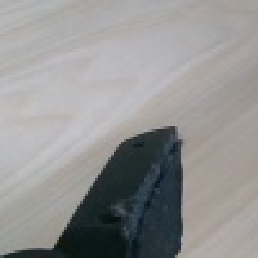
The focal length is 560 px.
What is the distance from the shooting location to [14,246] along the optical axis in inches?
9.95

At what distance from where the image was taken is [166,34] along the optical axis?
322 millimetres

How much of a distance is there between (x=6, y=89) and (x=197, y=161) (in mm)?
98

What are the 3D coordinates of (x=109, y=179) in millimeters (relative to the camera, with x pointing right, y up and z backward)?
(-2, -8, -87)

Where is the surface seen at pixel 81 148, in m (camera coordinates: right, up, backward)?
(-0.021, -0.009, -0.280)

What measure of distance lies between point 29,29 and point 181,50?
0.08m

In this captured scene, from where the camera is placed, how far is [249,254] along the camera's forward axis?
0.28 metres

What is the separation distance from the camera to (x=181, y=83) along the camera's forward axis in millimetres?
310

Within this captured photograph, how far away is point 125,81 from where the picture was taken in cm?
30.2

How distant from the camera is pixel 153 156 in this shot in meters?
0.09

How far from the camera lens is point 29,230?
0.843ft

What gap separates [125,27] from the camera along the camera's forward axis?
1.040 feet

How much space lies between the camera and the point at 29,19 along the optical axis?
0.30 m

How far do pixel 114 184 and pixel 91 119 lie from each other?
0.668 ft

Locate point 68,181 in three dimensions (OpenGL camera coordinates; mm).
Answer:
(-26, -24, -271)

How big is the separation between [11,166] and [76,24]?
0.285 ft
